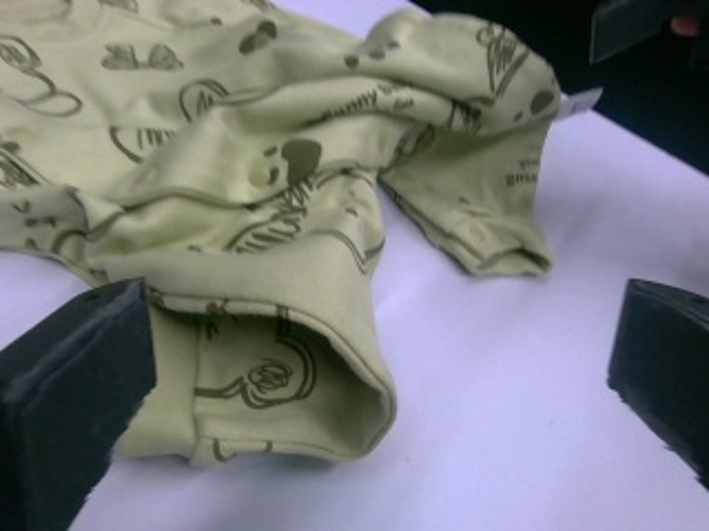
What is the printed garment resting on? The garment is lying on a white surface.
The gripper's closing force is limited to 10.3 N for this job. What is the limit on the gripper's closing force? 10.3 N
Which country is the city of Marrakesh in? Morocco
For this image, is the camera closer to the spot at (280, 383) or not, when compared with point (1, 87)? Yes
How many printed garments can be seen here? There is one printed garment.
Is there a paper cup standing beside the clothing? No, there isn't one.
